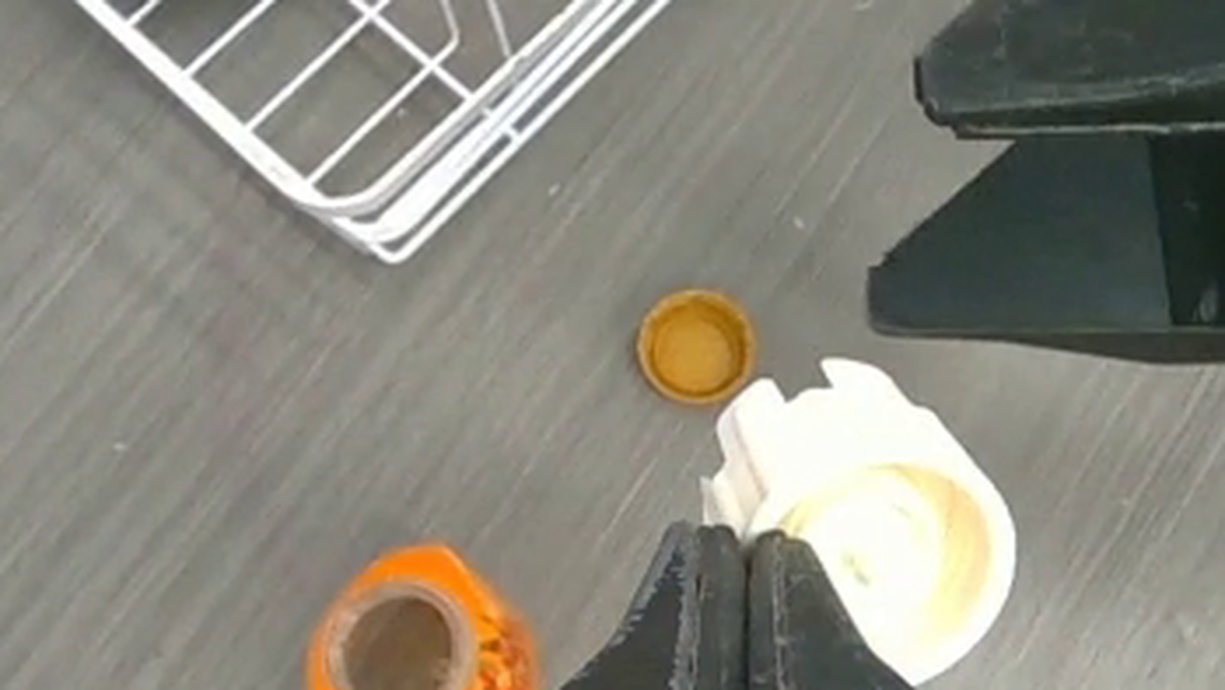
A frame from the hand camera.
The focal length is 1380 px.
Q1. Calling sorted(objects, key=lambda o: o.y) on pixel coordinates with y pointing down, which is last, the cream-white cap at column 852, row 467 or the orange cap at column 694, row 341?
A1. The cream-white cap

Q2. Suppose the picture is rotated 270 degrees clockwise. Is the cream-white cap at column 852, row 467 then in the bottom or top half?
A2. Top

Q3. Suppose the cream-white cap at column 852, row 467 and the orange cap at column 694, row 341 traded spots. Would the cream-white cap at column 852, row 467 then be nearer the camera than the orange cap at column 694, row 341?
A3. No

